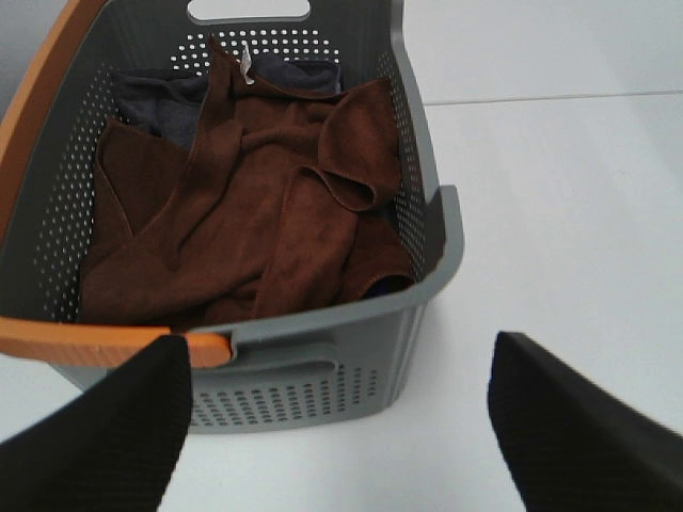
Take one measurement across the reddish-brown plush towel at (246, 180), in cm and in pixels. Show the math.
Real size ≈ 24.1 cm
Opposite edges: (96, 196), (398, 164)
Size in pixels = √((398 − 96)² + (196 − 164)²) = 304 px
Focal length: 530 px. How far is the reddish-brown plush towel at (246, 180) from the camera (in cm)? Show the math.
Distance from the camera = focal length × real size ÷ size in pixels = 530 × 24.1 ÷ 304 = 42.0 cm
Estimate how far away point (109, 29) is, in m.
0.467
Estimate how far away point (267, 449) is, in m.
0.396
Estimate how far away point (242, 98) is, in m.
0.495
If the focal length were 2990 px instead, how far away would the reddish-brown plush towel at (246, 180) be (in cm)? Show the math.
Distance from the camera = focal length × real size ÷ size in pixels = 2990 × 24.1 ÷ 304 = 237.0 cm
